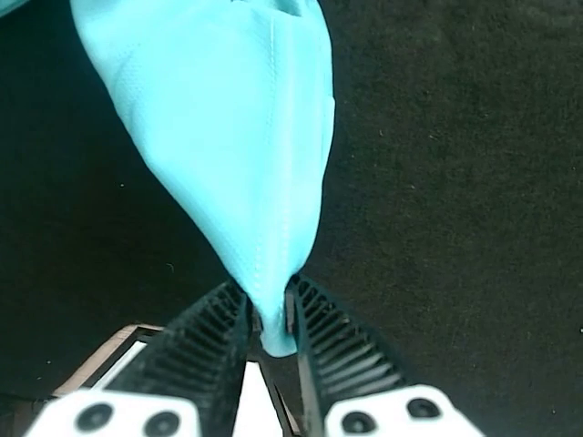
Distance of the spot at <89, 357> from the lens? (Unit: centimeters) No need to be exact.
22
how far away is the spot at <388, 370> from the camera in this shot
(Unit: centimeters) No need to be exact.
9
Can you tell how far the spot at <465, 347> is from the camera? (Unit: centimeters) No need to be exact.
23
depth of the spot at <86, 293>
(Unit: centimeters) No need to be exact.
21
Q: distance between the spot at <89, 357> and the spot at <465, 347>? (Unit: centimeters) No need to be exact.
21
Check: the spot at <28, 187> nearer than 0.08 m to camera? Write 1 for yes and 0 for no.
0
